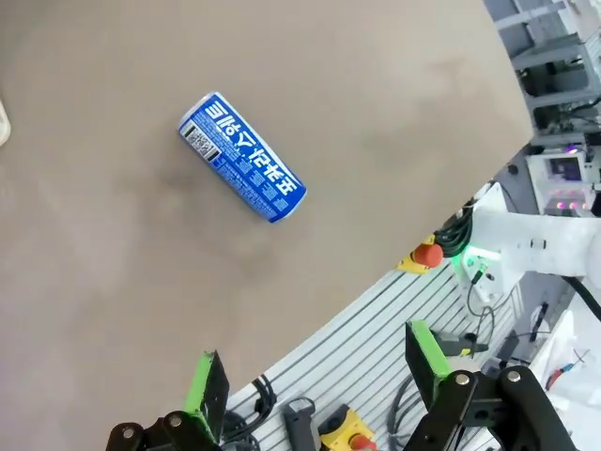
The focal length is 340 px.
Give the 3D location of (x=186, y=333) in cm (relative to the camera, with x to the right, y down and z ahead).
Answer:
(-11.4, 10.4, 33.2)

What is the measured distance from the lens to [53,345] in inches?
10.25

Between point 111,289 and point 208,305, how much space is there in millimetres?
103

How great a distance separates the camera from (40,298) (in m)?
0.254

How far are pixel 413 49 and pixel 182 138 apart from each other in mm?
391

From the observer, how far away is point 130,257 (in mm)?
299

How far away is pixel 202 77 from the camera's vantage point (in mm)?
318

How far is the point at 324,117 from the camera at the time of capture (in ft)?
1.293

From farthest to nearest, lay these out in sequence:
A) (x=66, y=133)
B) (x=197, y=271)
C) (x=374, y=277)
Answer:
(x=374, y=277) → (x=197, y=271) → (x=66, y=133)

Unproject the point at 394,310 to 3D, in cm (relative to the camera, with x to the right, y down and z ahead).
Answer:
(19.5, 15.4, 64.3)

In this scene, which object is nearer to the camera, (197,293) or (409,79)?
(197,293)

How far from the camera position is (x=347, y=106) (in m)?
0.410

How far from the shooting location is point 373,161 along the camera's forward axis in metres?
0.437

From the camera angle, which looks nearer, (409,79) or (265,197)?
(265,197)

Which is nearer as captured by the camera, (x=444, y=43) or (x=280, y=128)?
(x=280, y=128)

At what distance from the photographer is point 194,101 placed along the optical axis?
317 millimetres

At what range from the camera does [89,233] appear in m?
0.277

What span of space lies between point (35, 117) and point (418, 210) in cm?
50.3

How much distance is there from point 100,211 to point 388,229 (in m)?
0.359

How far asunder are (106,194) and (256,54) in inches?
8.60

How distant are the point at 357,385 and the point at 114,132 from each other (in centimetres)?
59.1

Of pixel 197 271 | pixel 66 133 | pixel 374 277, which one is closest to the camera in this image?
pixel 66 133

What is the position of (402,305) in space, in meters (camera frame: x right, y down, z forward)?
(0.213, 0.146, 0.651)
